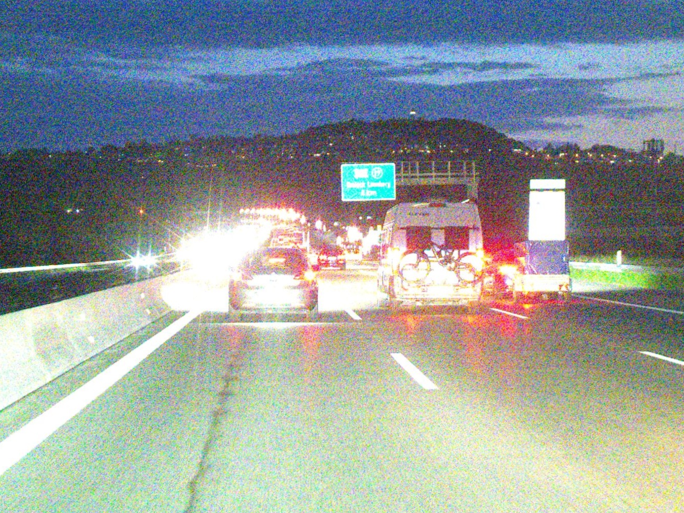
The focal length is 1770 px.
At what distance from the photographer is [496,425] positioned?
14782 millimetres

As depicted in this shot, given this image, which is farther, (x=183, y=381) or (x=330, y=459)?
(x=183, y=381)

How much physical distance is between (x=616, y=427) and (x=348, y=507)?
4.99m

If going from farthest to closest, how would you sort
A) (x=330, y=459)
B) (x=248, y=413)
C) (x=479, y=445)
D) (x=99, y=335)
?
(x=99, y=335) → (x=248, y=413) → (x=479, y=445) → (x=330, y=459)

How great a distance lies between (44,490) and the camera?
1086 cm

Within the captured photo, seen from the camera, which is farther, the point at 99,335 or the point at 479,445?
the point at 99,335

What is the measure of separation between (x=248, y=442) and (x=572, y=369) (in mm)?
8231

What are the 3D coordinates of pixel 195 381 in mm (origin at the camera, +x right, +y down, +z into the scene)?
(-1591, 1353, 19290)

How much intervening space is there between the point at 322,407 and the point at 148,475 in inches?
201

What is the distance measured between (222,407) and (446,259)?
69.6 feet

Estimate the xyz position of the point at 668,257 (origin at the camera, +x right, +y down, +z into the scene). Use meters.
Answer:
(12.24, 0.03, 66.88)

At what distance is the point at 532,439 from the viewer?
45.2 ft

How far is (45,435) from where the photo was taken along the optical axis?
14019 mm

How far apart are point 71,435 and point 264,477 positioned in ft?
9.55

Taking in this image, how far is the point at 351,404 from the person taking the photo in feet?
55.1

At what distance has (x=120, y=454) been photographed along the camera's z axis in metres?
12.7

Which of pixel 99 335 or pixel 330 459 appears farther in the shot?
pixel 99 335

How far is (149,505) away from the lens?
33.4 feet

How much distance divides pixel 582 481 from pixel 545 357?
12.1 meters

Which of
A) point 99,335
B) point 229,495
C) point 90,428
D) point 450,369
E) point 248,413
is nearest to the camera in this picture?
point 229,495

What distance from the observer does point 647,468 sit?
12141 millimetres

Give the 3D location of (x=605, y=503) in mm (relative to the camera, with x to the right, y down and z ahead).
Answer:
(1554, 1447, 10502)

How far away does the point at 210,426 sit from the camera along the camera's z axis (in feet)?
48.2
